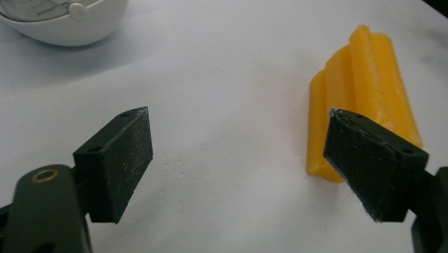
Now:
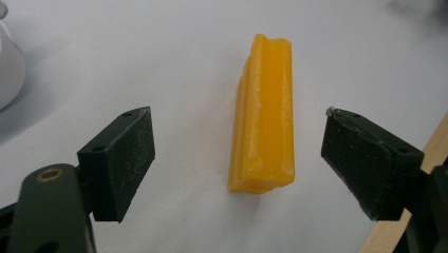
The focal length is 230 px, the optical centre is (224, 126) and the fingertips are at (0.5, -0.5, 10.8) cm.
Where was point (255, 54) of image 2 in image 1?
[360, 42]
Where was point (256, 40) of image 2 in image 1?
[359, 31]
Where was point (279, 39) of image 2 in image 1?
[379, 34]
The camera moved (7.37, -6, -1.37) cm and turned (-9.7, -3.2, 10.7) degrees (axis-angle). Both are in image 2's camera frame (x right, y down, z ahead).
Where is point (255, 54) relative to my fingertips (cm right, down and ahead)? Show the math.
Same point in image 1: (360, 42)
Lens distortion: small
Corrected for the turn = (360, 42) rotated by (9.7, 3.2, -10.7) degrees = (367, -39)
Shift in x = 367 - 255 = 112 px
Pixels from centre = 367 - 224 = 143 px
Depth = (focal length * move right - pixels from centre * move ahead) / shift = (230 * 7.37 - 143 * (-1.37)) / 112 = (1695.1 - (-195.91)) / 112 = 1891.01 / 112 = 16.9 cm
Right of the camera = (x - centre x) * depth / focal length = (255 - 224) * 16.9 / 230 = 2.3 cm
Down from the camera = (y - centre y) * depth / focal length = (54 - 126) * 16.9 / 230 = -5.3 cm
From the fingertips = (right, down, depth) - fingertips = (2.3, -5.3, 16.9) - (0.5, -0.5, 10.8) = (1.8, -4.8, 6.1) cm
Would closing now pinch that exact spot? no
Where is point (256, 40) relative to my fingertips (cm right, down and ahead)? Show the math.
Same point in image 1: (359, 31)
Lens distortion: small
Corrected for the turn = (359, 31) rotated by (9.7, 3.2, -10.7) degrees = (365, -52)
Shift in x = 365 - 256 = 109 px
Pixels from centre = 365 - 224 = 141 px
Depth = (focal length * move right - pixels from centre * move ahead) / shift = (230 * 7.37 - 141 * (-1.37)) / 109 = (1695.1 - (-193.17)) / 109 = 1888.27 / 109 = 17.3 cm
Right of the camera = (x - centre x) * depth / focal length = (256 - 224) * 17.3 / 230 = 2.4 cm
Down from the camera = (y - centre y) * depth / focal length = (40 - 126) * 17.3 / 230 = -6.5 cm
From the fingertips = (right, down, depth) - fingertips = (2.4, -6.5, 17.3) - (0.5, -0.5, 10.8) = (1.9, -6.0, 6.5) cm
Would closing now pinch that exact spot? no
